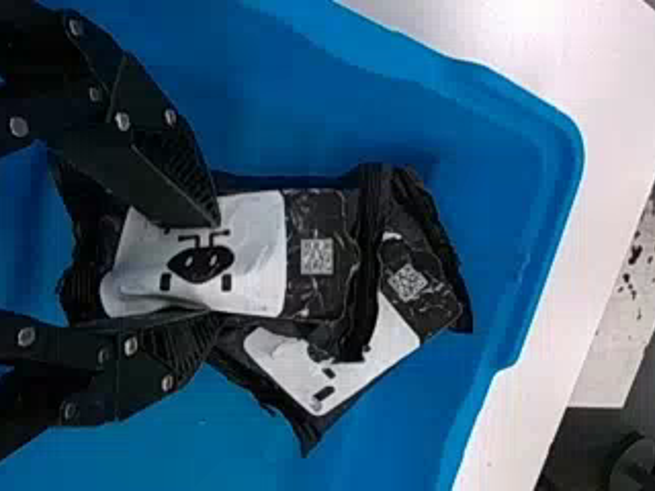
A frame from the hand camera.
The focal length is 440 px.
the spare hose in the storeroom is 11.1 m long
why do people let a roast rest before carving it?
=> resting helps the meat hold on to its juices when it's cut.
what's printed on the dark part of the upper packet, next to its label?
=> a square qr-style code
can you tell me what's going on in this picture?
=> a black gripper is reaching around one of two overlapping black and white packets in a blue bin.
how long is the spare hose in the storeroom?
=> the spare hose is 11.1 m long.
quick check: pixel [414, 399] or pixel [459, 82] closer to cam? Answer in a sentence.
=> Measured from the camera, the closer of pixel [414, 399] and pixel [459, 82] is pixel [459, 82].
How far does the top packet near [258, 244] lie from the point of view of this shot? Answer in a sentence.
=> The photo places the top packet near [258, 244] at a depth of 16.6 cm.
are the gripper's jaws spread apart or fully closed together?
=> spread apart
Is pixel [357, 228] in front of pixel [340, 442], as seen from the camera? True or false?
=> true
